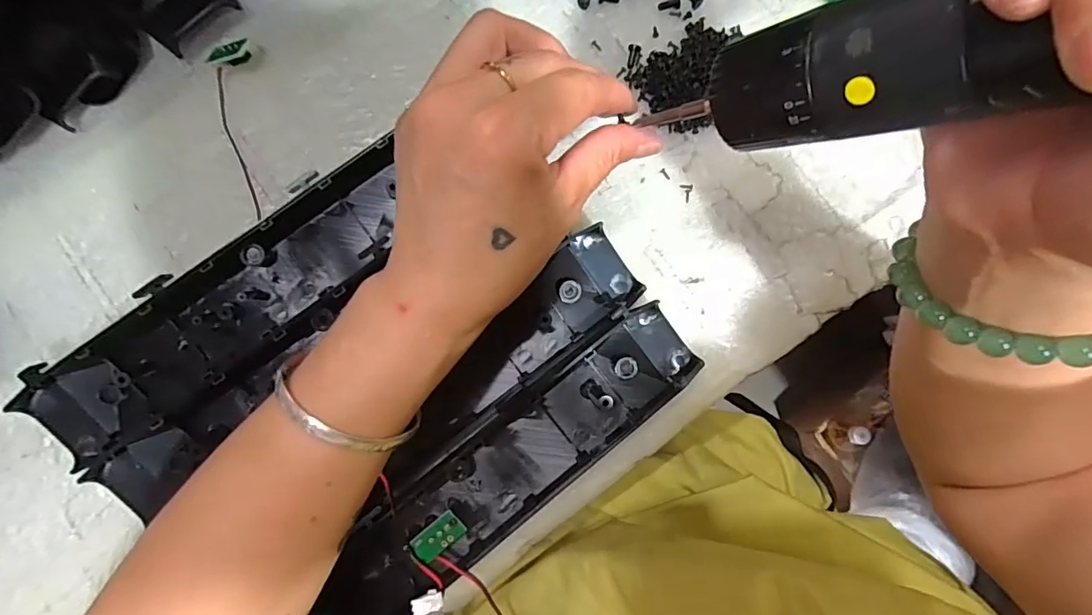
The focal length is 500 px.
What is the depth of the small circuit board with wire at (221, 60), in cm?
28.1
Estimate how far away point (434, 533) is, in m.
0.258
